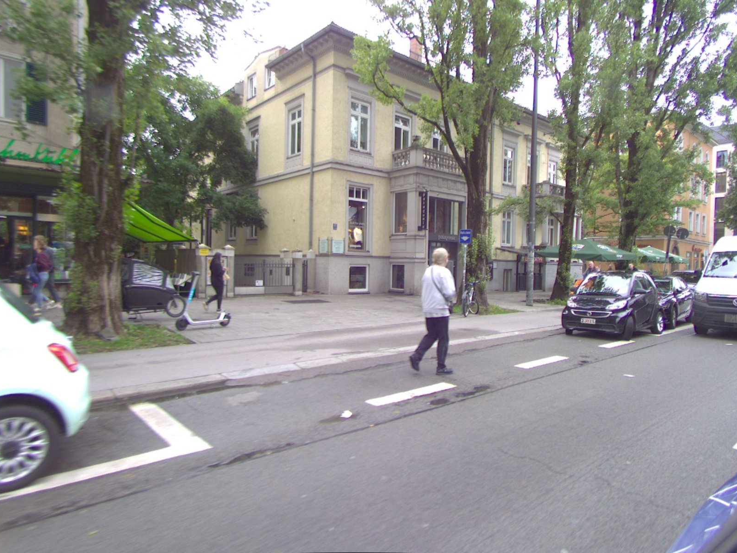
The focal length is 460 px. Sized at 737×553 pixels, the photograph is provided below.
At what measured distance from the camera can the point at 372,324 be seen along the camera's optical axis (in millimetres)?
11143

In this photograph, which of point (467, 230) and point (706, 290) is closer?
point (706, 290)

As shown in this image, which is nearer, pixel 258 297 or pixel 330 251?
pixel 258 297

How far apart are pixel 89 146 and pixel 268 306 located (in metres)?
7.19

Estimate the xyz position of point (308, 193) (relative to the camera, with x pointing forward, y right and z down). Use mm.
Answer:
(20750, -2762, -3628)

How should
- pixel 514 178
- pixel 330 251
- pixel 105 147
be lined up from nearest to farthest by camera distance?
pixel 105 147, pixel 330 251, pixel 514 178

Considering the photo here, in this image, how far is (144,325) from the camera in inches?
388

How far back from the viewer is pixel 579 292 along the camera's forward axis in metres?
11.2

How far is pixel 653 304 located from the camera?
37.3 feet

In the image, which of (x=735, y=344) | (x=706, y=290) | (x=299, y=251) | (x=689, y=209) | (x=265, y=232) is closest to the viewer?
(x=735, y=344)

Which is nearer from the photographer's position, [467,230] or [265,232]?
[467,230]

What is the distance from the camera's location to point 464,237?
14042mm

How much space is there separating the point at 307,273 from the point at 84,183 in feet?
41.1

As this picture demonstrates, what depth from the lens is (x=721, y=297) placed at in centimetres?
1095

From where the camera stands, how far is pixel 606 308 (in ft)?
34.3

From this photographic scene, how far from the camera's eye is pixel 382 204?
21347mm

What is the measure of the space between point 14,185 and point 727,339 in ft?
58.8

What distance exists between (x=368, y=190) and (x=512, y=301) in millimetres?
7878

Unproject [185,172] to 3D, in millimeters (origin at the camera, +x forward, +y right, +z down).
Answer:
(21872, -8874, -4867)

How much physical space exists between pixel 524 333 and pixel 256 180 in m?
17.7

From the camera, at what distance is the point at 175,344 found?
818cm

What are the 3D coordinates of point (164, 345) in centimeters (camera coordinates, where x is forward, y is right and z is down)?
(787, -354, 116)

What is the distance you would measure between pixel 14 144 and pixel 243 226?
1374cm
